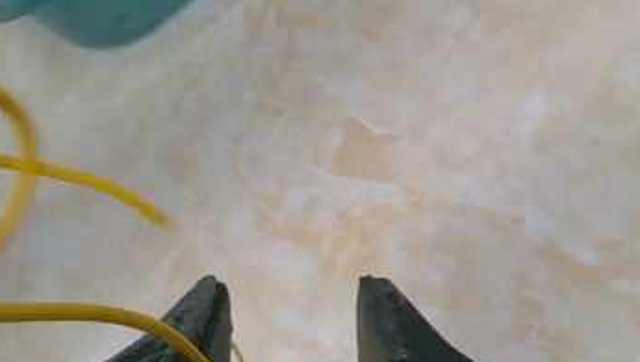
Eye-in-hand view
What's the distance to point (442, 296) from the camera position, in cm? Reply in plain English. From the lens, point (442, 296) is about 33 centimeters away.
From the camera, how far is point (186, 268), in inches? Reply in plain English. The camera is separated from point (186, 268) by 15 inches.
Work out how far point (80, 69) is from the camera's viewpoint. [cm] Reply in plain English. The range from the camera to point (80, 69) is 47 centimeters.
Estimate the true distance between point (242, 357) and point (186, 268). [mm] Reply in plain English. The vector from point (242, 357) to point (186, 268) has a length of 56 millimeters.
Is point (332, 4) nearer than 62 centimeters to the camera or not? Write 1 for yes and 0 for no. 1
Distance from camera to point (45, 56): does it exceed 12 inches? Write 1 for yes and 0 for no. 1
